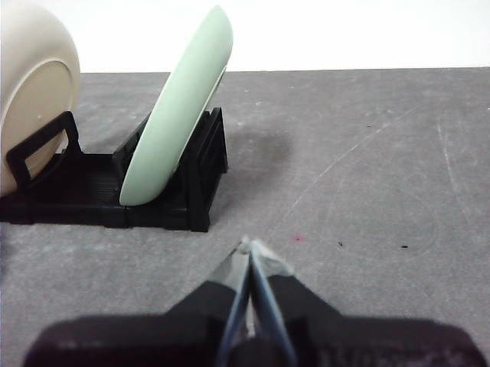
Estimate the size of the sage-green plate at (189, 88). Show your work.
True size ≈ 17.2 cm
Edge pixels: (131, 205), (225, 15)
Size in pixels = √((225 − 131)² + (205 − 15)²) = 212 px
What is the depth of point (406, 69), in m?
0.686
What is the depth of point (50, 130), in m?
0.363
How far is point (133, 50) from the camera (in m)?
0.758
